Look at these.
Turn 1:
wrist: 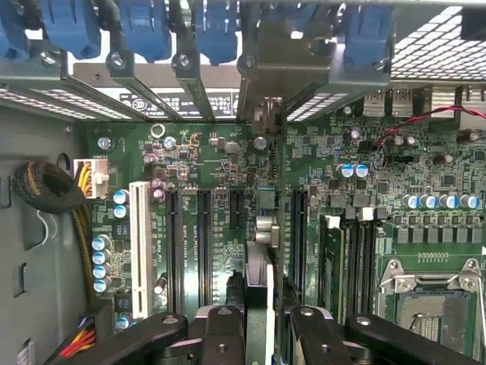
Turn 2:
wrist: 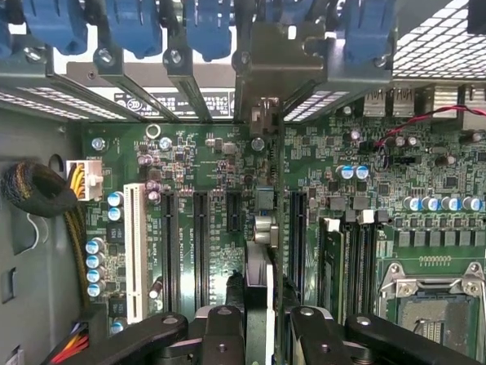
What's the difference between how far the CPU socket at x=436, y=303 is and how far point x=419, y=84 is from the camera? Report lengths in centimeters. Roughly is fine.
4
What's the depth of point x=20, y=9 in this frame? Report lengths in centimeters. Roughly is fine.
9
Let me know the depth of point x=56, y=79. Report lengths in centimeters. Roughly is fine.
10
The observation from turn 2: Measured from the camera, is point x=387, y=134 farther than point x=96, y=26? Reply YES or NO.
YES
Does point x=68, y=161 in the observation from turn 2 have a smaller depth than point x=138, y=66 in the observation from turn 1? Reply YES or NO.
NO
